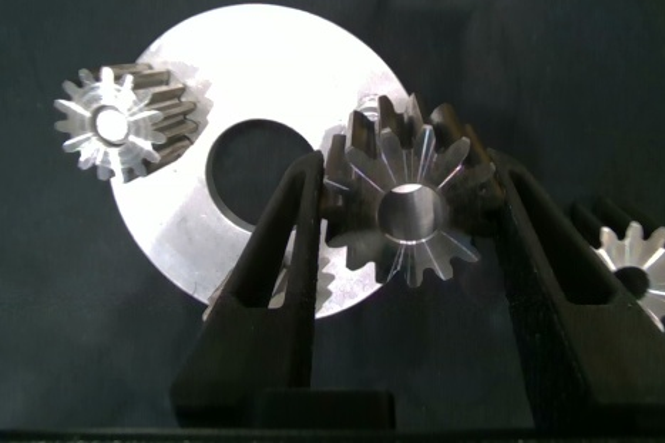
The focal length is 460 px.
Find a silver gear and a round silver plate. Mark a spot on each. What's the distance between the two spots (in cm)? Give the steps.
Silver gear: pixel (127, 124), depth ~ 16.3 cm
Round silver plate: pixel (269, 64), depth ~ 18.0 cm
Offset in the image plane ~ 5.4 cm
Depth offset = 18.0 - 16.3 = 1.7 cm
Straight-line distance = sqrt(offset in the image plane**2 + depth offset**2) = sqrt(5.4**2 + 1.7**2) = 5.7 cm
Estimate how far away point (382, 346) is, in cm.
22.0
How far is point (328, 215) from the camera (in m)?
0.106
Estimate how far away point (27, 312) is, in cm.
23.5
